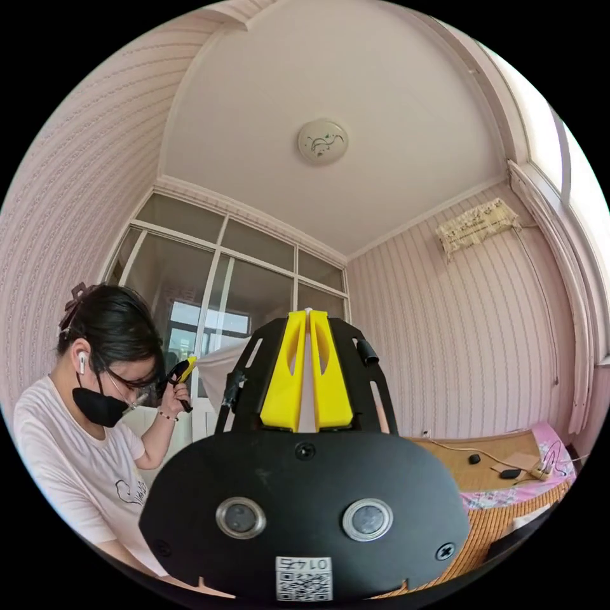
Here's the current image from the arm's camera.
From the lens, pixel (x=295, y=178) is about 1.50 metres away.
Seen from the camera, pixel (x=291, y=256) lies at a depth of 2.19 metres.
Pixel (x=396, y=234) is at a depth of 2.12 metres.
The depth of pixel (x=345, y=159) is 1.28 metres.
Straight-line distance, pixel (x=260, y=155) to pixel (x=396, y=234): 1.92 metres.
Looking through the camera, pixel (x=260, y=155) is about 1.23 metres away.
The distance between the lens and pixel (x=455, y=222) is 1.35 metres.
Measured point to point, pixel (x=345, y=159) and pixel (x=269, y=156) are 0.72 metres apart.
